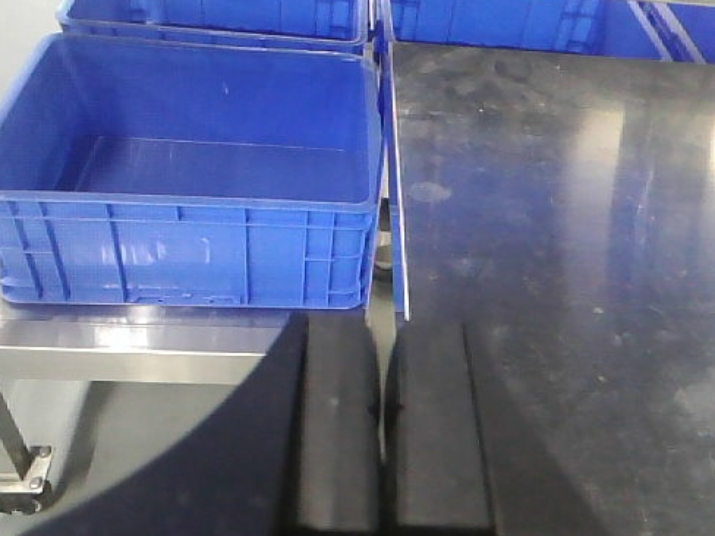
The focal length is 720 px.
In this image, the depth of the spot at pixel (x=498, y=9) is roughly 43.6 inches.
The front-to-back separation from the spot at pixel (x=695, y=527) back to the spot at pixel (x=122, y=421) is 31.7 inches.
By my estimate, the spot at pixel (x=229, y=62) is 37.4 inches from the camera.
